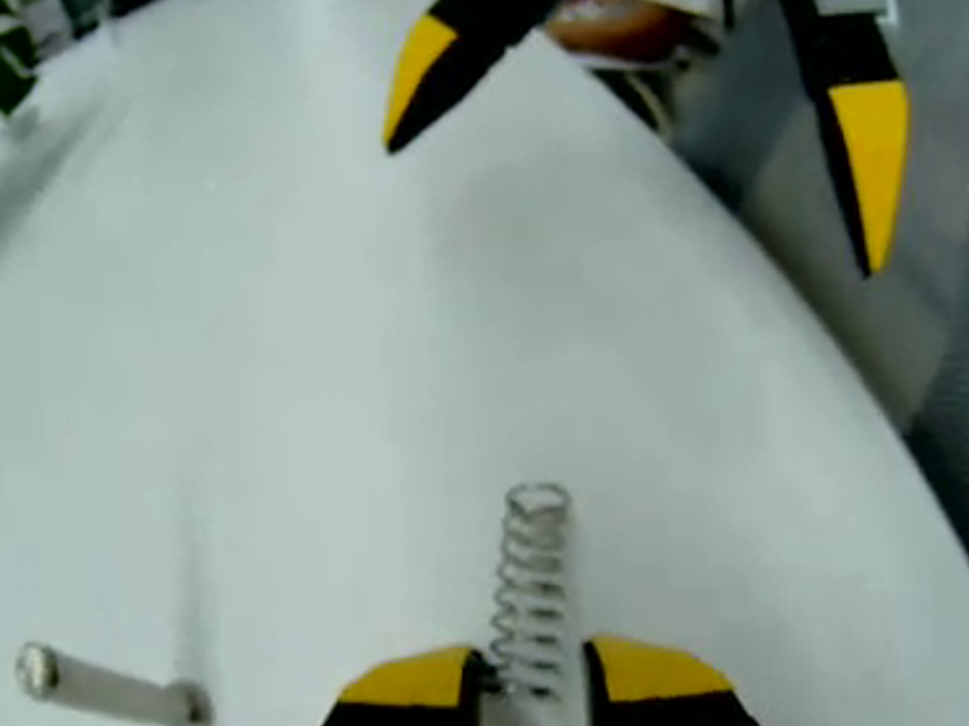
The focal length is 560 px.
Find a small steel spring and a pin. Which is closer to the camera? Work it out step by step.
Small steel spring: at (531, 581), depth ≈ 12.9 cm
Pin: at (116, 685), depth ≈ 8.3 cm
Depths: 8.3 < 12.9
Closer: pin
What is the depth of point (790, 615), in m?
0.120
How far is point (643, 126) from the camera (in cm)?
25.7
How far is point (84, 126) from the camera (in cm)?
39.2
